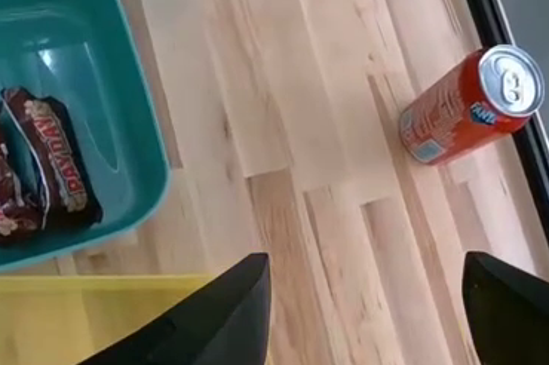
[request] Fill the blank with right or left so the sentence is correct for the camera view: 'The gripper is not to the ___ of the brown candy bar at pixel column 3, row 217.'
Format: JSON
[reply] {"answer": "left"}
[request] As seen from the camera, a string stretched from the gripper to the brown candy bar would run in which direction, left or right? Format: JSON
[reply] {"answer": "left"}
